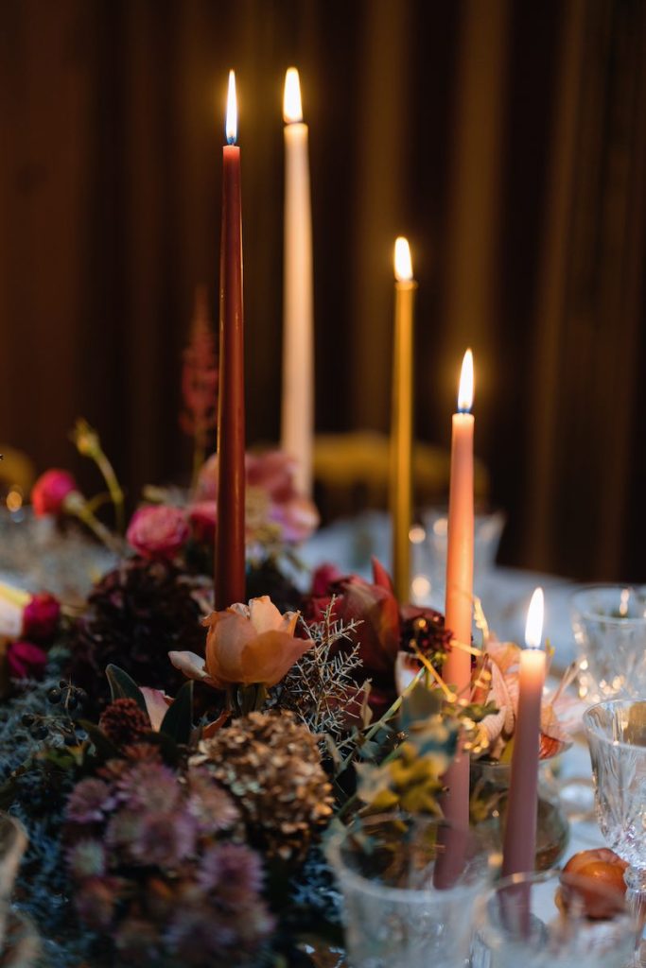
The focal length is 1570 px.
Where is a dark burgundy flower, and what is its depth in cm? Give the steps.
Location: (370, 627)
Endpoints: (349, 576), (392, 700)
Size in pixels = sqrt((392 - 349)^2 + (700 - 576)^2) = 131 px
Actual size: about 7.6 cm
Depth = focal length * actual size / size in pixels = 1570 * 7.6 / 131 = 91.1 cm
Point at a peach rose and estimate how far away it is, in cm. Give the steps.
Location: (245, 646)
Endpoints: (176, 668), (294, 630)
Size in pixels = sqrt((294 - 176)^2 + (668 - 630)^2) = 124 px
Actual size: about 6.3 cm
Depth = focal length * actual size / size in pixels = 1570 * 6.3 / 124 = 79.8 cm
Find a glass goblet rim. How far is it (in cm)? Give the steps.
Location: (393, 890)
Endpoints: (325, 852), (486, 883)
Size in pixels = sqrt((486 - 325)^2 + (883 - 852)^2) = 164 px
Actual size: about 7.4 cm
Depth = focal length * actual size / size in pixels = 1570 * 7.4 / 164 = 70.8 cm
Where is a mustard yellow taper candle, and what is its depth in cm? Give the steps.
Location: (402, 422)
Endpoints: (402, 602), (405, 239)
Size in pixels = sqrt((405 - 402)^2 + (602 - 239)^2) = 363 px
Actual size: about 25.0 cm
Depth = focal length * actual size / size in pixels = 1570 * 25.0 / 363 = 108.1 cm
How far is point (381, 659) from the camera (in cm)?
91.6
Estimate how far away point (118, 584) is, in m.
0.965
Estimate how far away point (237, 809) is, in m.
0.746
